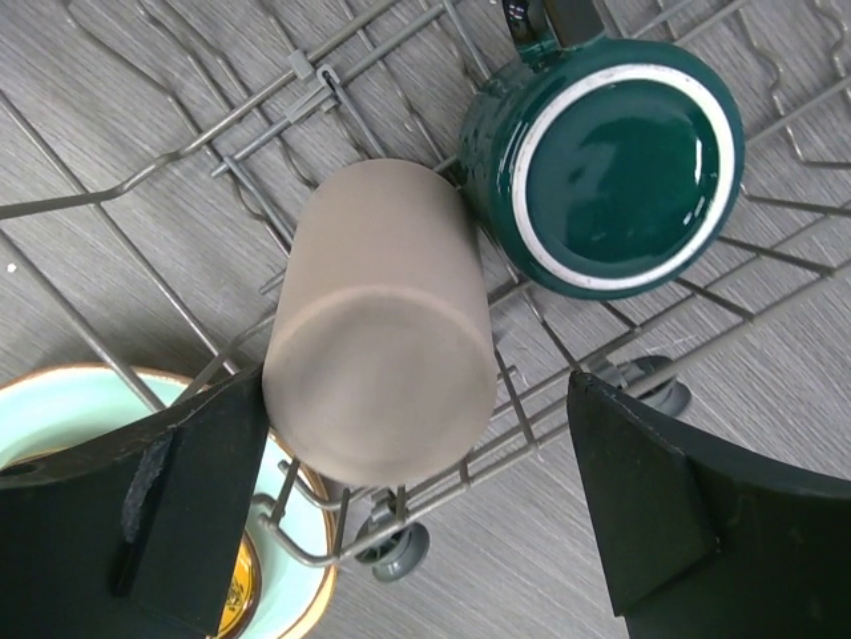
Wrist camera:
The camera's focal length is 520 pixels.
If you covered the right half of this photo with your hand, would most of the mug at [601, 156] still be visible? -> no
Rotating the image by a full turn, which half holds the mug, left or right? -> right
